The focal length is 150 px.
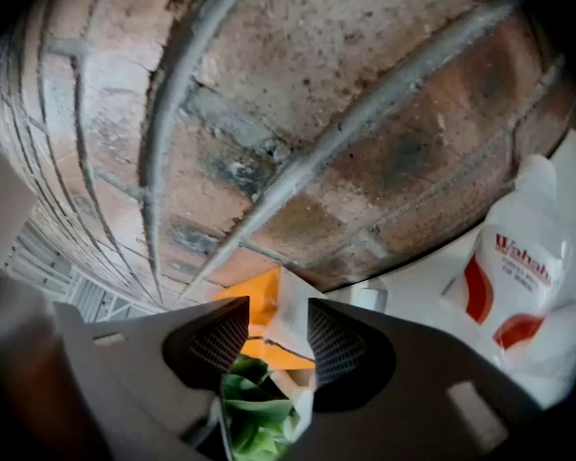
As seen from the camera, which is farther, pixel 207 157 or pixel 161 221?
pixel 161 221

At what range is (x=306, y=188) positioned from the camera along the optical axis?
0.229 ft

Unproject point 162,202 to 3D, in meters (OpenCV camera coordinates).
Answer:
(-0.083, -0.019, 0.079)

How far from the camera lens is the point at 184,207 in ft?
0.27

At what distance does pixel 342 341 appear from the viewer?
0.06m

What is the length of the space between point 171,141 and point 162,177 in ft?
0.08

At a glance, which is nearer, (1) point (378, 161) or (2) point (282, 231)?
(1) point (378, 161)

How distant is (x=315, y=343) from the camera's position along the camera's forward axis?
0.278 feet

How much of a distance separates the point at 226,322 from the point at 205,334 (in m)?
0.02

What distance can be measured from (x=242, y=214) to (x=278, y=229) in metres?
0.03

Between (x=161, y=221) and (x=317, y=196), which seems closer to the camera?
(x=317, y=196)

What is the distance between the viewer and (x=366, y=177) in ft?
0.21

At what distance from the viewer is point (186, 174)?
0.06 m

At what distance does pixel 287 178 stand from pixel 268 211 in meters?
0.03

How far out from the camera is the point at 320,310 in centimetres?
8.0

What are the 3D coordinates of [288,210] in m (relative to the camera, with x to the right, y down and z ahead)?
(0.000, -0.011, 0.082)

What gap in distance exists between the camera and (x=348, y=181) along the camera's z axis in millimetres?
65

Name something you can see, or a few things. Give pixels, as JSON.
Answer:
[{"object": "white tissue", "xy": [293, 309]}, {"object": "orange pack", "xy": [258, 309]}]
